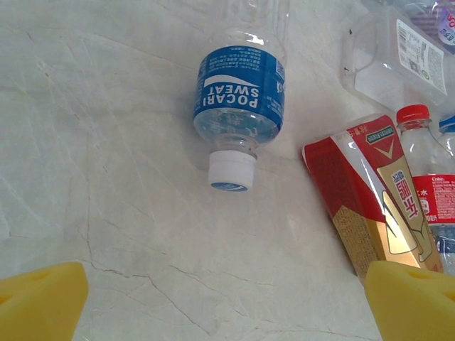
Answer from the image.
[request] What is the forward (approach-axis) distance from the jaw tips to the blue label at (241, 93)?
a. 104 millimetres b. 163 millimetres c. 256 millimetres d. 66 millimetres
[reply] a.
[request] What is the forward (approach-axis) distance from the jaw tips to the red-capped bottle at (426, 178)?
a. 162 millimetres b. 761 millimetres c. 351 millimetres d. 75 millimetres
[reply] a.
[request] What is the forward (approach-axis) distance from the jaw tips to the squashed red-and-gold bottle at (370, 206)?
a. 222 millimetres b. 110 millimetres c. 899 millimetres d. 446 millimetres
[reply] b.
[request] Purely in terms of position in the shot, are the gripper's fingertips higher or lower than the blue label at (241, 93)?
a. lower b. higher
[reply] a.
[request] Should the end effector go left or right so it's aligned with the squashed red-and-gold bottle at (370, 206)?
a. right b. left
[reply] a.
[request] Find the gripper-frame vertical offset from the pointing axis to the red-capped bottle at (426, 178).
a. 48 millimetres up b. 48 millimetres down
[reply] b.
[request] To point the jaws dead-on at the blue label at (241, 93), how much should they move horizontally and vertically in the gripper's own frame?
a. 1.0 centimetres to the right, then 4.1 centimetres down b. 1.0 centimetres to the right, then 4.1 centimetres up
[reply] b.
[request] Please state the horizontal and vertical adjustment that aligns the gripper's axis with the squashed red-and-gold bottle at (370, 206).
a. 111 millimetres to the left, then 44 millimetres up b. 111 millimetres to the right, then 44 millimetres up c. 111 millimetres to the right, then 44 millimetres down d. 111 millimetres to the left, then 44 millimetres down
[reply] c.
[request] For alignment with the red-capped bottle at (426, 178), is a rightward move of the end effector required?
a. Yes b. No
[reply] a.
